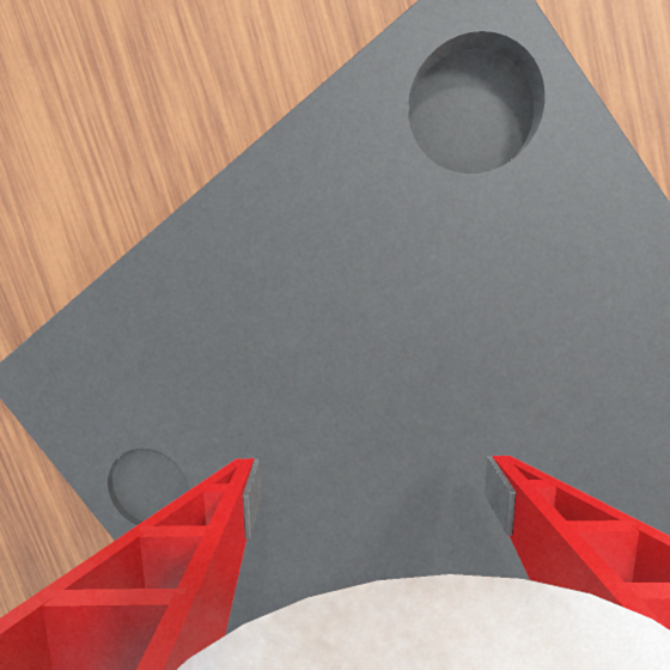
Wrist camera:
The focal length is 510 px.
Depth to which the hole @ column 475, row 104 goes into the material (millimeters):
14 mm
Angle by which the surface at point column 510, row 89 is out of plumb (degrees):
90 degrees
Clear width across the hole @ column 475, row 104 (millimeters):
38 mm
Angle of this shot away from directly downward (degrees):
14 degrees
